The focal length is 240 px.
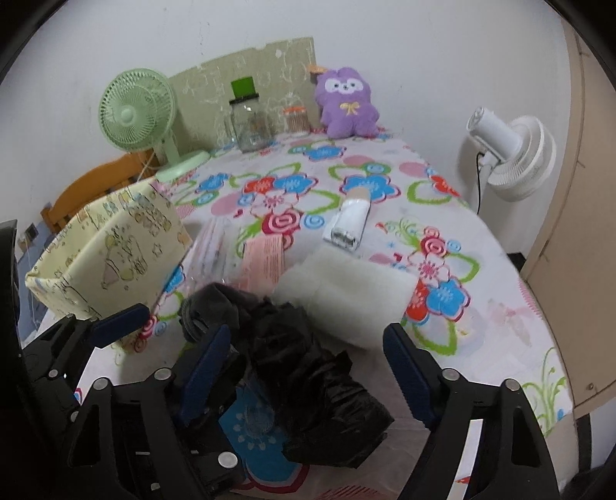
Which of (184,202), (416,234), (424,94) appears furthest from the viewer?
(424,94)

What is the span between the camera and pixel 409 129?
1.882 ft

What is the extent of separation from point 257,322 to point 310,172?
28.9 centimetres

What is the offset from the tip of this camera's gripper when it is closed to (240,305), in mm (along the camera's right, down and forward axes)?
(-41, -11, 10)

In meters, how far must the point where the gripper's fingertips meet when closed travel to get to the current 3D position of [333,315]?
0.023

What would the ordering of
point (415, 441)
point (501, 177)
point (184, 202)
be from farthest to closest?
1. point (501, 177)
2. point (184, 202)
3. point (415, 441)

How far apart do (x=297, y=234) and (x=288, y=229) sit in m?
0.016

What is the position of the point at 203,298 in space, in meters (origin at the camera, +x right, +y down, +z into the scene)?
(-0.064, 0.022, 0.138)

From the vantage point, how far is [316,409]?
0.100 meters

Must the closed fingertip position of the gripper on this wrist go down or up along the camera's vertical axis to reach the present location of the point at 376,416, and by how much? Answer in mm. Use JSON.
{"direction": "down", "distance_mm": 31}

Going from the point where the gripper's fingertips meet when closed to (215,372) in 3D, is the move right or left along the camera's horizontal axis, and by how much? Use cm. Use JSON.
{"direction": "left", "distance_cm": 4.0}

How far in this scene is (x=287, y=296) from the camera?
0.163m

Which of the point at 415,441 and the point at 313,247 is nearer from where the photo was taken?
the point at 415,441

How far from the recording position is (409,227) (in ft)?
0.743

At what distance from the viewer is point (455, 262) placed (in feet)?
0.604

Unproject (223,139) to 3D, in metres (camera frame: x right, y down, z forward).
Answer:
(-0.248, -0.372, 0.609)

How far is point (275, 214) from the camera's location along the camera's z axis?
0.924 feet

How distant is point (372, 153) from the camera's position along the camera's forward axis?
389 mm

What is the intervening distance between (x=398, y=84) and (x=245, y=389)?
0.736 m

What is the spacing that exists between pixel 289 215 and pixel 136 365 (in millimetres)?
230

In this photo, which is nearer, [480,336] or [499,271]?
[480,336]

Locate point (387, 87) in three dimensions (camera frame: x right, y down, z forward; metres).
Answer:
(0.226, -0.485, 0.492)

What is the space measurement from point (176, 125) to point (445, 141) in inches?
33.15

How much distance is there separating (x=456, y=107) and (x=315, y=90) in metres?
0.439

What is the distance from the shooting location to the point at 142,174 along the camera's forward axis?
0.616 m

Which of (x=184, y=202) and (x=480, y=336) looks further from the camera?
(x=184, y=202)

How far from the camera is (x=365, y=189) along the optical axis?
10.35 inches
